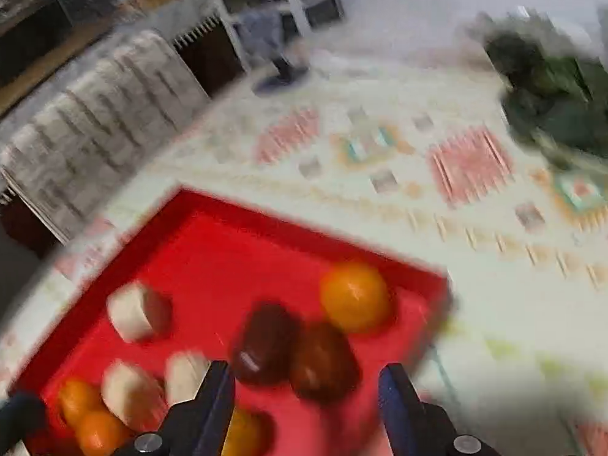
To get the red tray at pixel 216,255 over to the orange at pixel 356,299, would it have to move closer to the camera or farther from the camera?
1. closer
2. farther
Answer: 1. closer
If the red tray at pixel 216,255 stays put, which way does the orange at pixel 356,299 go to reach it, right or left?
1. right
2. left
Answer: 2. left
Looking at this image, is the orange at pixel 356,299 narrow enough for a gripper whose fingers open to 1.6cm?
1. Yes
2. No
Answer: 2. No
